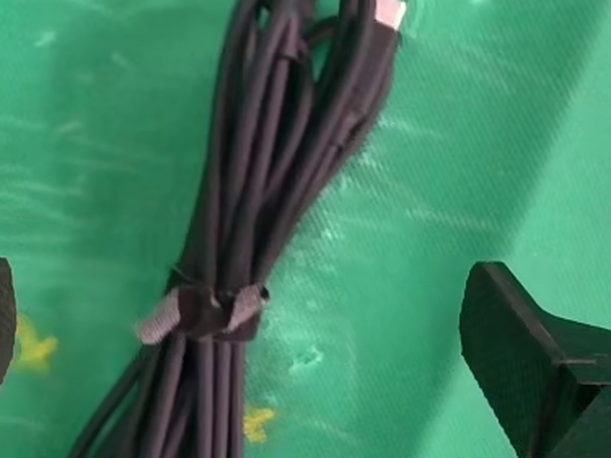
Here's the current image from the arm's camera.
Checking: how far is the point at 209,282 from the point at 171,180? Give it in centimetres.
3cm
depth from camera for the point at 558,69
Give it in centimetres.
20cm
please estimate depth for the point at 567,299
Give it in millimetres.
211mm
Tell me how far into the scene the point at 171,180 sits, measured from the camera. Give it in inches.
7in
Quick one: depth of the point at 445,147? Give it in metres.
0.20m
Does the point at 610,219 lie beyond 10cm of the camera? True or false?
True
